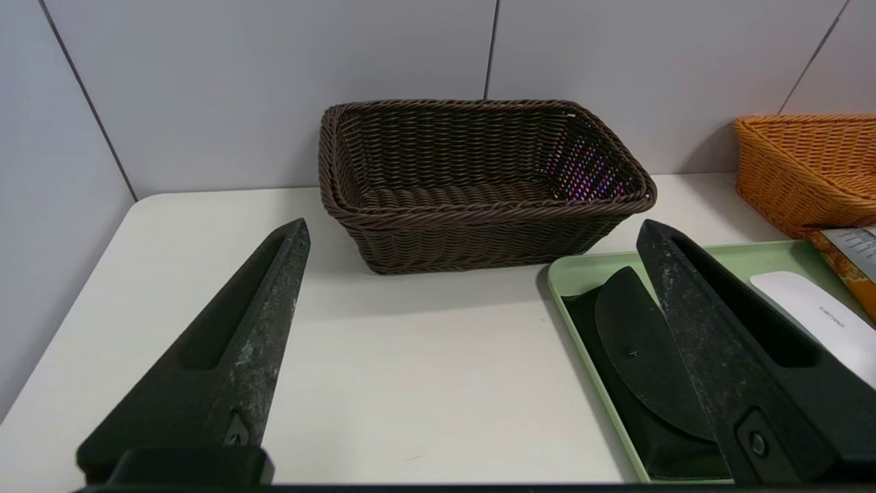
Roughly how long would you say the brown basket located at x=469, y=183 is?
11.7 in
